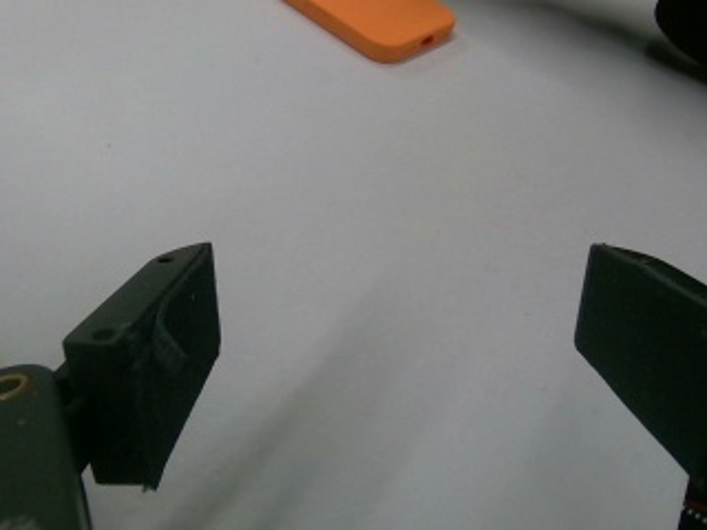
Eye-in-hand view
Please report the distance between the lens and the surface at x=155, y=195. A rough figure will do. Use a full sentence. The distance from the camera to the surface at x=155, y=195 is 19 cm.
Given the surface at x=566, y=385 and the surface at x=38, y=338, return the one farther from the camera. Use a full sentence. Of the two, the surface at x=566, y=385 and the surface at x=38, y=338, the farther is the surface at x=566, y=385.
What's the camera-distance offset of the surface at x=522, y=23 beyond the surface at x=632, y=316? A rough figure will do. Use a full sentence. Behind the surface at x=632, y=316, at a greater camera distance, sits the surface at x=522, y=23, by 25 cm.
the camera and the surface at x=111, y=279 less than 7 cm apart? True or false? False
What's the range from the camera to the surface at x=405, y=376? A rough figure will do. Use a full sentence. The camera is separated from the surface at x=405, y=376 by 16 cm.
